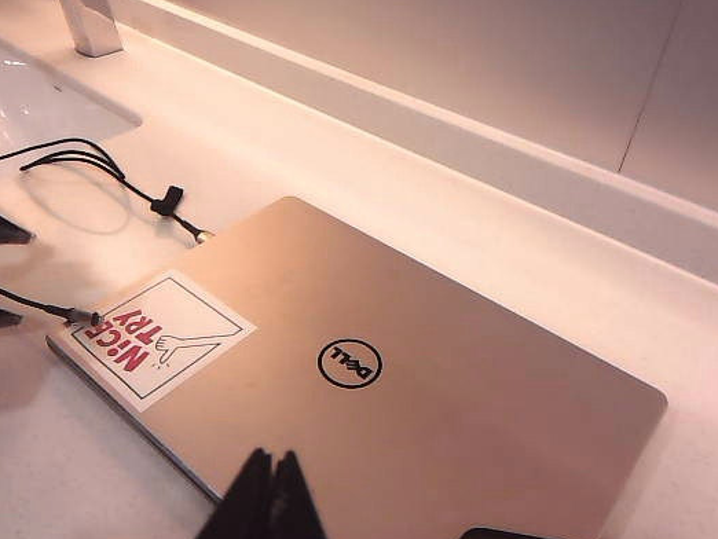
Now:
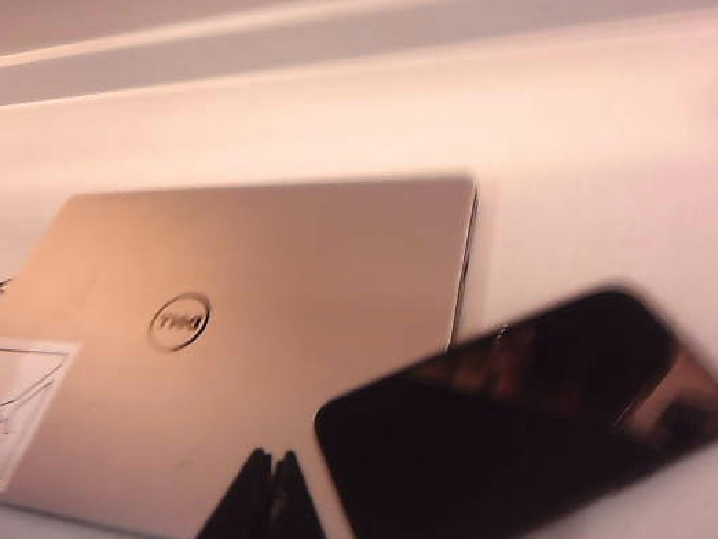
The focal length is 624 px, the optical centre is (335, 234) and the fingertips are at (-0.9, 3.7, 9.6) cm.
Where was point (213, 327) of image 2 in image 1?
[379, 386]
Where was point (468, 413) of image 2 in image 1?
out of view
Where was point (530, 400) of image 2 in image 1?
out of view
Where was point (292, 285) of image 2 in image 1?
[463, 394]
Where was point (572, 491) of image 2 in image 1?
out of view
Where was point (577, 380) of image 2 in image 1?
out of view
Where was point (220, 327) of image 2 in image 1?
[385, 390]
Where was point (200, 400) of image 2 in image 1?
[346, 443]
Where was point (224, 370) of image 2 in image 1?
[377, 431]
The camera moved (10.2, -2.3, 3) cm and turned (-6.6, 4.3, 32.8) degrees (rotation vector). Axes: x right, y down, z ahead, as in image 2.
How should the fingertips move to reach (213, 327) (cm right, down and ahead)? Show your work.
In image 1: (379, 386)
Lens distortion: small
Without the rotation = (379, 386) rotated by (6.6, -4.3, -32.8) degrees = (388, 281)
Parallax in x = 388 − 213 = 175 px
Pixels from centre = 388 − 335 = 53 px
Depth = (focal length × move right − pixels from centre × move ahead) ÷ parallax = (624 × 10.2 − 53 × 3) ÷ 175 = (6364.8 − 159) ÷ 175 = 6205.8 ÷ 175 = 35.5 cm
Right of the camera = (x − centre x) × depth ÷ focal length = (213 − 335) × 35.5 ÷ 624 = -6.9 cm
Down from the camera = (y − centre y) × depth ÷ focal length = (327 − 234) × 35.5 ÷ 624 = 5.3 cm
Offset = (right, down, depth) − fingertips = (-6.9, 5.3, 35.5) − (-0.9, 3.7, 9.6) = (-6.0, 1.6, 25.9) cm
Between the fingers? no
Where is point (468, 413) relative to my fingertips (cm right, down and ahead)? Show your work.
In image 1: out of view, so can't triangulate
Depth by eye ≈ 27.1 cm
Right of the camera = (x − centre x) × depth ÷ focal length = (468 − 335) × 27.1 ÷ 624 = 5.8 cm
Down from the camera = (y − centre y) × depth ÷ focal length = (413 − 234) × 27.1 ÷ 624 = 7.8 cm
Offset = (right, down, depth) − fingertips = (5.8, 7.8, 27.1) − (-0.9, 3.7, 9.6) = (6.7, 4.1, 17.5) cm
Between the fingers? no
